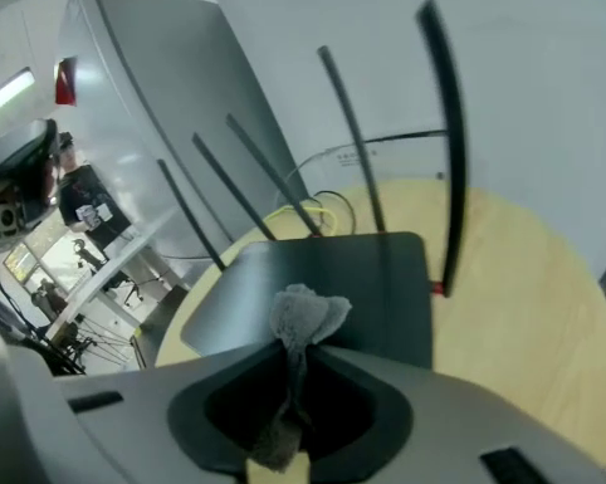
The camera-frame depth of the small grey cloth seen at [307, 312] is 4.1 in.
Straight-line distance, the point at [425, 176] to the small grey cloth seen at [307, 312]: 15.3 in.
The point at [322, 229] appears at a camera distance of 13.0 in.
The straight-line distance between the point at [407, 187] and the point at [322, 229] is 7.6 in.
